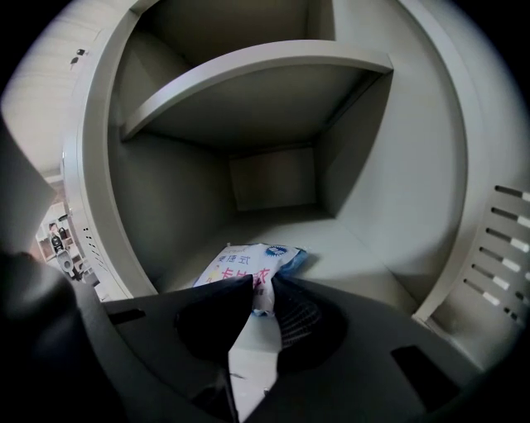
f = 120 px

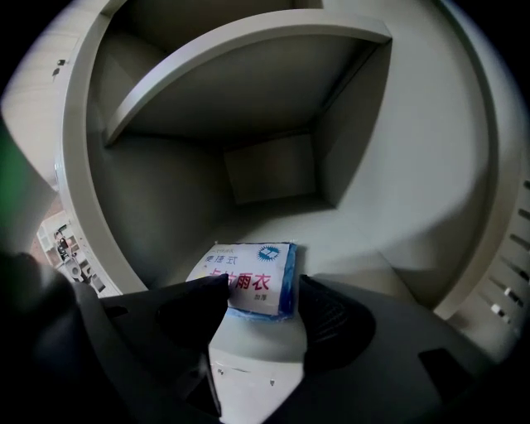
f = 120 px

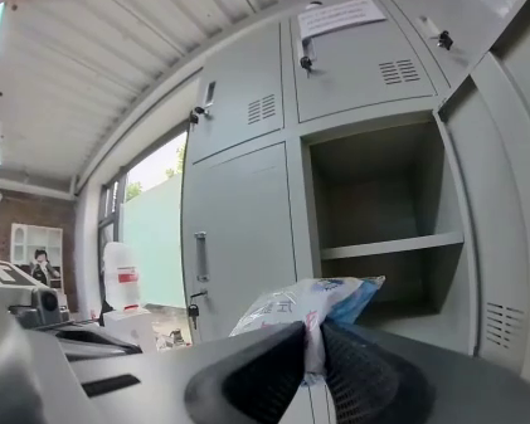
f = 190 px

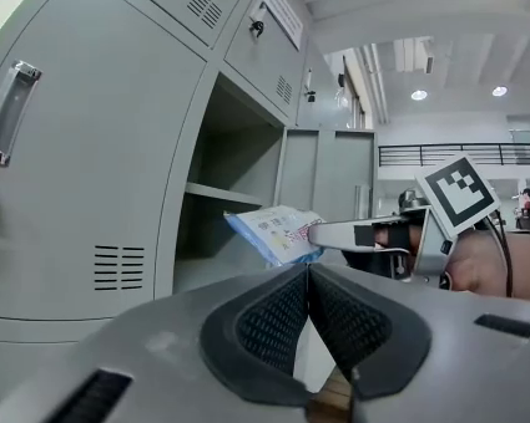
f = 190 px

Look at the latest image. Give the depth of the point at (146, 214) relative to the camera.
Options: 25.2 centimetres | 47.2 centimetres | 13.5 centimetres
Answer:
25.2 centimetres
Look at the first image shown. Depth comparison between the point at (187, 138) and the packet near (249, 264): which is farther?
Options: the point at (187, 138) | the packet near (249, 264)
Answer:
the point at (187, 138)
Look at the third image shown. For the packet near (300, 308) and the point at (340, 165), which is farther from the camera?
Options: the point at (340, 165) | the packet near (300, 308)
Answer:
the point at (340, 165)
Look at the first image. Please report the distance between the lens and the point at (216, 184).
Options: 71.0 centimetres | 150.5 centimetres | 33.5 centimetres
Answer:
33.5 centimetres
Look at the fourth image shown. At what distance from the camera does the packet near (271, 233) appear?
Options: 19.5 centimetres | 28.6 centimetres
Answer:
19.5 centimetres
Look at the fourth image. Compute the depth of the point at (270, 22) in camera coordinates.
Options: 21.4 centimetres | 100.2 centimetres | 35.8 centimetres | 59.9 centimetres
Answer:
35.8 centimetres
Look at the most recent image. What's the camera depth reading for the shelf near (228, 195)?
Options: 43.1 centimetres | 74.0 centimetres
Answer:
43.1 centimetres
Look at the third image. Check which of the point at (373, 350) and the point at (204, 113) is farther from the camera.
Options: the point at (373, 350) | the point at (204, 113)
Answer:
the point at (204, 113)
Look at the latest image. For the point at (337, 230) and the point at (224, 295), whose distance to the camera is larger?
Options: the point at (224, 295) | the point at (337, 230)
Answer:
the point at (337, 230)
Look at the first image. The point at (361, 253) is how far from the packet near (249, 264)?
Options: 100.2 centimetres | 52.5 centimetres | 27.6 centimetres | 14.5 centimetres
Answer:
14.5 centimetres
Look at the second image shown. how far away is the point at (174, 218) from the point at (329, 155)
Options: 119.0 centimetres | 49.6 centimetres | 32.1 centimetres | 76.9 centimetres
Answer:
32.1 centimetres
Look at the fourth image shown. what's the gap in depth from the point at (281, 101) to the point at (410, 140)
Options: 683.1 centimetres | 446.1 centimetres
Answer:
446.1 centimetres
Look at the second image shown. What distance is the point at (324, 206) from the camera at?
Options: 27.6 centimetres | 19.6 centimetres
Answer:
27.6 centimetres
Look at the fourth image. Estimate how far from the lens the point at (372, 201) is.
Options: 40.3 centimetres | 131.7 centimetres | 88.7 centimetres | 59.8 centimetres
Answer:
40.3 centimetres
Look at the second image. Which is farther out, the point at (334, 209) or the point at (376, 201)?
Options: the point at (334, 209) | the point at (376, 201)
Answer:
the point at (334, 209)
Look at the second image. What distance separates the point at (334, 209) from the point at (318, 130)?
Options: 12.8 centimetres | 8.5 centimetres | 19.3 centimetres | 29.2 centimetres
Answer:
19.3 centimetres
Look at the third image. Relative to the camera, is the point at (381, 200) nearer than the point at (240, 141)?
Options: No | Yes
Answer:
No
